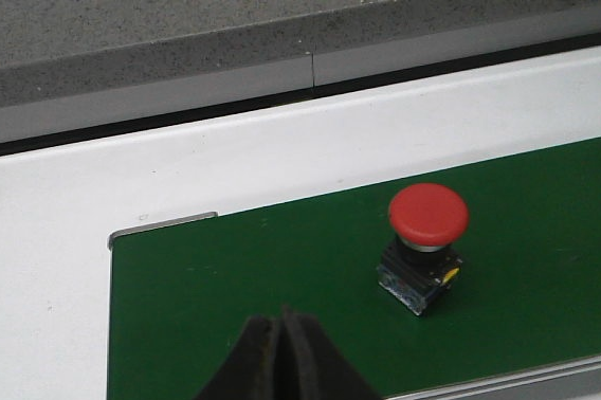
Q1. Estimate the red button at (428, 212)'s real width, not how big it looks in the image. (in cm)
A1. 3.6 cm

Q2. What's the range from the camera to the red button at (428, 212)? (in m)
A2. 0.248 m

